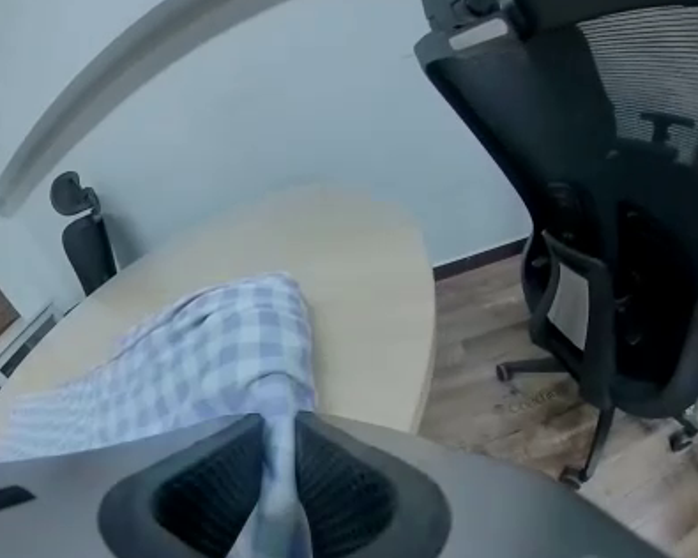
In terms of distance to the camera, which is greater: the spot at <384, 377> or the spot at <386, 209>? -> The spot at <386, 209>.
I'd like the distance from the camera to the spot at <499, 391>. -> 829 mm.
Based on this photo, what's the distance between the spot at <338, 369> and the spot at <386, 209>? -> 259 mm.
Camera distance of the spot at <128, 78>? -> 674 mm.
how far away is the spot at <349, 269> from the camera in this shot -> 271 mm.
